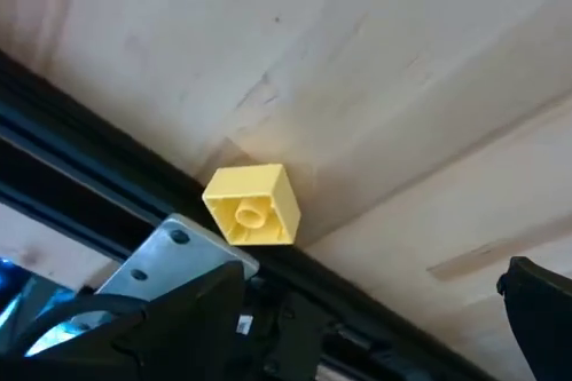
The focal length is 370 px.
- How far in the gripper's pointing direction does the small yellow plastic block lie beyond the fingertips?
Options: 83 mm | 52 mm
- 52 mm
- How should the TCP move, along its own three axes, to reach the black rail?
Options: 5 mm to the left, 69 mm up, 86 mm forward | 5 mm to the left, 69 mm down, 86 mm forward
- 5 mm to the left, 69 mm down, 86 mm forward
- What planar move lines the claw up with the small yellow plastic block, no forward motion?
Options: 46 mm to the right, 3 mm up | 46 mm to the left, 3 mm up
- 46 mm to the left, 3 mm up
